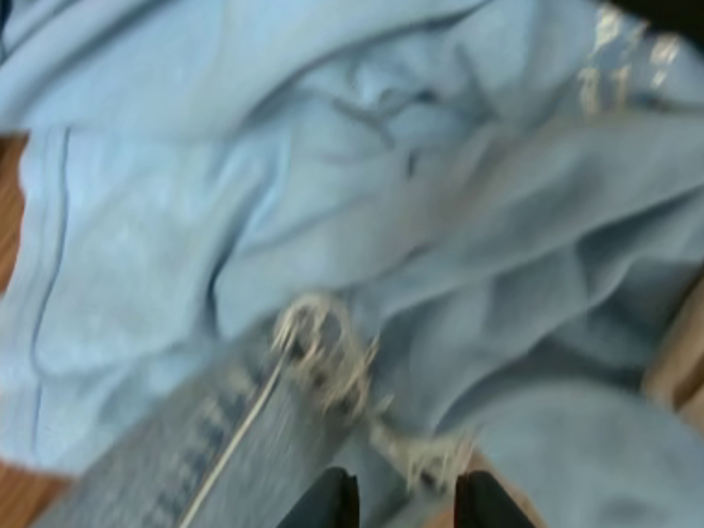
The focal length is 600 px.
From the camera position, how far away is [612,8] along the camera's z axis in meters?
0.12

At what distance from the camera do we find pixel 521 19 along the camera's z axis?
127 millimetres

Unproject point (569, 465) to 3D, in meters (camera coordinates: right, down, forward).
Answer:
(0.061, 0.057, 0.163)

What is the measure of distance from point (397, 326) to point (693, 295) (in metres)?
0.07

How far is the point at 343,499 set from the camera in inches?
3.31

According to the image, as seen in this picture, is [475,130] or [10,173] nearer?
[475,130]

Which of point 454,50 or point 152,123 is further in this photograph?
point 152,123

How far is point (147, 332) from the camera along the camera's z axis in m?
0.17

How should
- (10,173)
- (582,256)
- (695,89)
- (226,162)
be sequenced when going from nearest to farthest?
(695,89), (582,256), (226,162), (10,173)

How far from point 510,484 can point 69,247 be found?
0.14 meters

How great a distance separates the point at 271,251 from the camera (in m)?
0.16

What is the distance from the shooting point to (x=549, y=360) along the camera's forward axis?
15.6cm

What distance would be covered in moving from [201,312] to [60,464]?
6.8cm

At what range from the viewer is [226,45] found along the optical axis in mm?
141

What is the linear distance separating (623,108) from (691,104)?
0.01m

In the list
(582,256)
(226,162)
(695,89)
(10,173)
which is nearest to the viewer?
(695,89)

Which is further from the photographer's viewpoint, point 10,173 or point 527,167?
point 10,173

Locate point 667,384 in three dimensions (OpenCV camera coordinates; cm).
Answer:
(7.2, 2.7, 13.0)

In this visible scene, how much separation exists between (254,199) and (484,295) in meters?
0.07

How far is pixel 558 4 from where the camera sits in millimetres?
123

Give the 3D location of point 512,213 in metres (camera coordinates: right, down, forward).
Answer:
(0.033, -0.010, 0.123)

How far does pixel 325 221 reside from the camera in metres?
0.15
